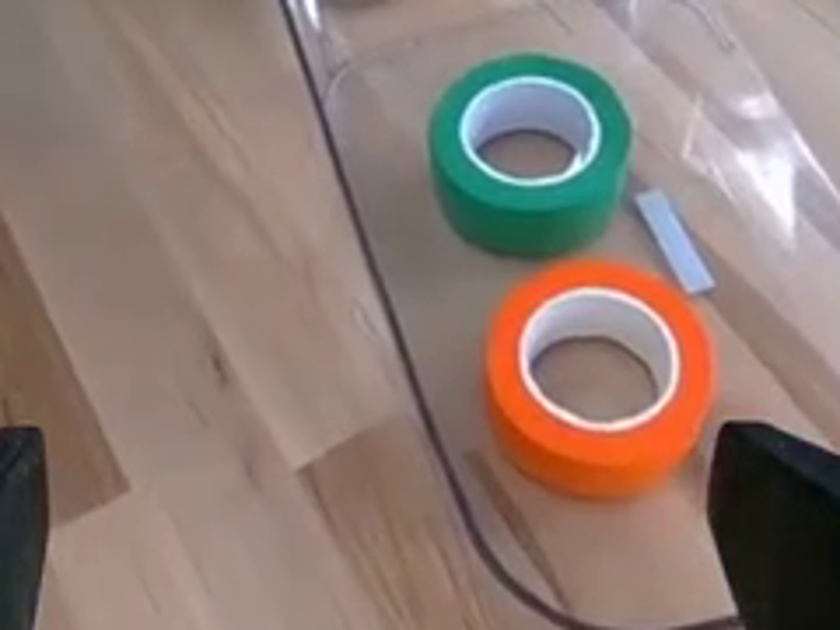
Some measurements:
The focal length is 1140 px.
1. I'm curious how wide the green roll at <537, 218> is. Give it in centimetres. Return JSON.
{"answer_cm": 6.0}
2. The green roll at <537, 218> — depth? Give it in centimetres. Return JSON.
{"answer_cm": 34.0}
